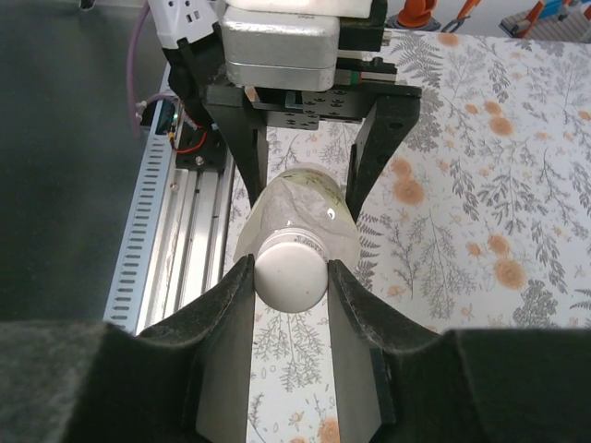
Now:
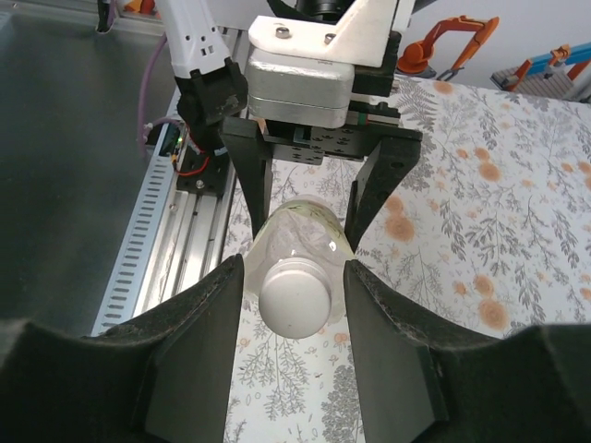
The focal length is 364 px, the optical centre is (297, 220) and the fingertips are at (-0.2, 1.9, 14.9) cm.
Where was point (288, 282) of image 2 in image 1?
[284, 254]
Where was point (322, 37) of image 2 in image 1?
out of view
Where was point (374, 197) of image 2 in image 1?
[374, 161]
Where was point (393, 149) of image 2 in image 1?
[390, 108]
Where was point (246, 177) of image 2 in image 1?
[237, 149]
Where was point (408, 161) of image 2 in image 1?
[407, 121]
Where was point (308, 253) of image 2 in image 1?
[305, 223]
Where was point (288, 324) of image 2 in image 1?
[285, 297]
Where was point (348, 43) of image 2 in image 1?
out of view
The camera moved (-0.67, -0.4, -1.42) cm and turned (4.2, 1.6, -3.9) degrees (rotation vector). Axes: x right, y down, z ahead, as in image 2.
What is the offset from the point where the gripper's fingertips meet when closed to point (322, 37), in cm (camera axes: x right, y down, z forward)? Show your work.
In image 1: out of view, so can't triangulate
Depth by eye ~ 14.6 cm
Right of the camera = (x - centre x) * depth / focal length = (322 - 297) * 14.6 / 364 = 1.0 cm
Down from the camera = (y - centre y) * depth / focal length = (37 - 220) * 14.6 / 364 = -7.3 cm
From the fingertips = (right, down, depth) - fingertips = (1.0, -7.3, 14.6) - (-0.2, 1.9, 14.9) = (1.2, -9.2, -0.3) cm
If I closed now, would that point be between the fingertips? no
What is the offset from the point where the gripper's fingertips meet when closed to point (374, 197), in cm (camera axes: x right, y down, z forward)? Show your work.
In image 1: (374, 161)
Lens distortion: small
With the camera's turn undone = (374, 161) rotated by (-4.2, -1.6, 3.9) degrees = (366, 193)
Parallax in x = 366 - 374 = -8 px, too small to triangulate
Depth by eye ~ 23.1 cm
Right of the camera = (x - centre x) * depth / focal length = (374 - 297) * 23.1 / 364 = 4.9 cm
Down from the camera = (y - centre y) * depth / focal length = (197 - 220) * 23.1 / 364 = -1.5 cm
From the fingertips = (right, down, depth) - fingertips = (4.9, -1.5, 23.1) - (-0.2, 1.9, 14.9) = (5.1, -3.4, 8.2) cm
If I closed now, would that point be between the fingertips? no
